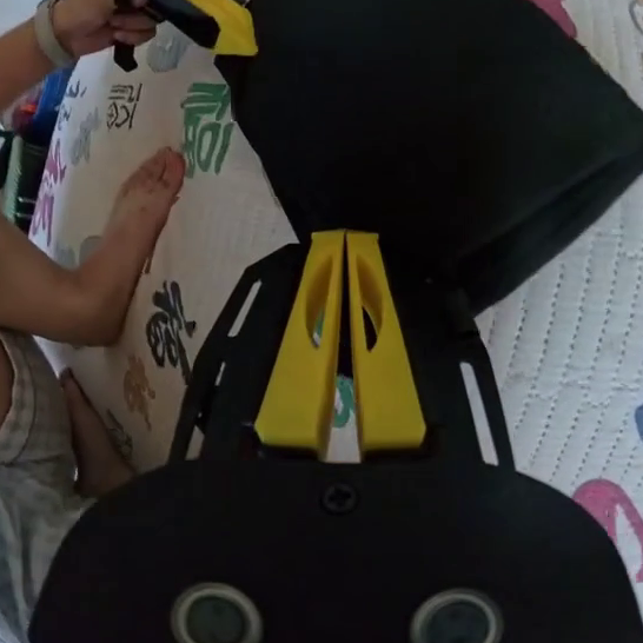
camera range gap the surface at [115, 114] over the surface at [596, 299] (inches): 7.2
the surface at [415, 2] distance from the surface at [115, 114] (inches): 13.9
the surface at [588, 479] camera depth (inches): 4.9
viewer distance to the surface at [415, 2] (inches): 4.8
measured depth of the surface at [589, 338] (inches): 4.7
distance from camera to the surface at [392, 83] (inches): 5.4
